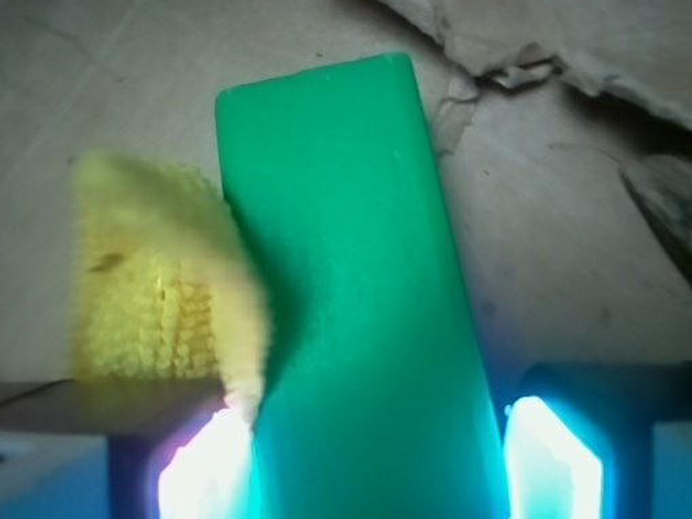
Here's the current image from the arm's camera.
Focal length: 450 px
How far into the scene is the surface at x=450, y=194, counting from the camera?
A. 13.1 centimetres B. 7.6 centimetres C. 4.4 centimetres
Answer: B. 7.6 centimetres
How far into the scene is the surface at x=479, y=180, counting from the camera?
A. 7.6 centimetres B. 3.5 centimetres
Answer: A. 7.6 centimetres
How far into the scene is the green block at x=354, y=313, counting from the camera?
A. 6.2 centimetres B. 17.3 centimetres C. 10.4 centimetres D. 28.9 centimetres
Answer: A. 6.2 centimetres
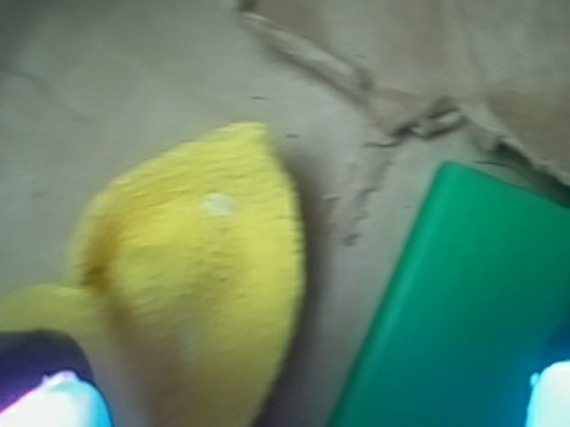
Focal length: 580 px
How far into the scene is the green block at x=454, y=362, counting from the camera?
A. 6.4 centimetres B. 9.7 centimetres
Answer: B. 9.7 centimetres
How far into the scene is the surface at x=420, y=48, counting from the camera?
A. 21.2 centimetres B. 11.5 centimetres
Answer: B. 11.5 centimetres
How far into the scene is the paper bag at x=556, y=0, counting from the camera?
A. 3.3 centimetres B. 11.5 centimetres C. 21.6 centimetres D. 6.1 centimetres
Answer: B. 11.5 centimetres
